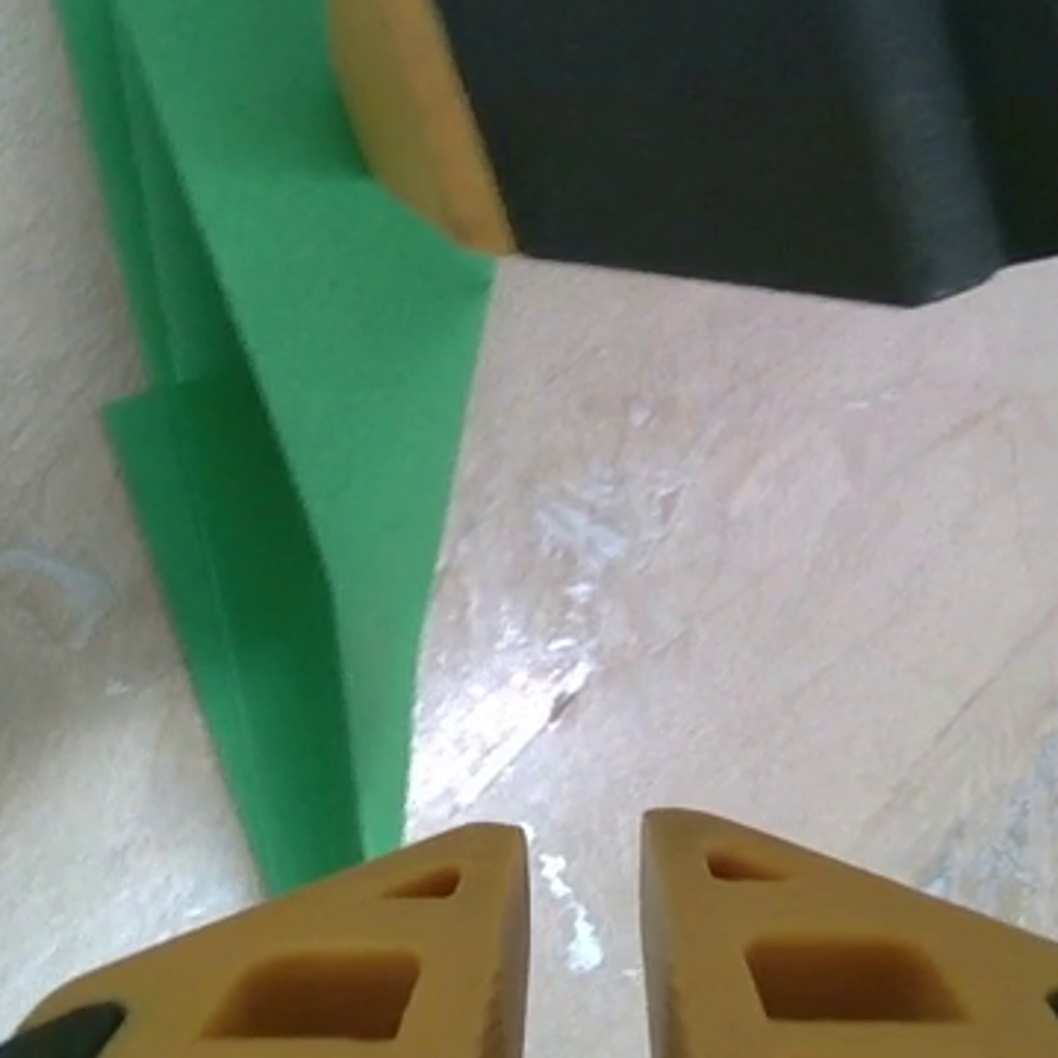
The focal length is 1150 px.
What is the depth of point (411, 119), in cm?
9.3
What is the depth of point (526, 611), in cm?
15.5
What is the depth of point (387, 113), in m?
0.102
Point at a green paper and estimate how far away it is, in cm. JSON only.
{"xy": [305, 316], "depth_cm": 12.8}
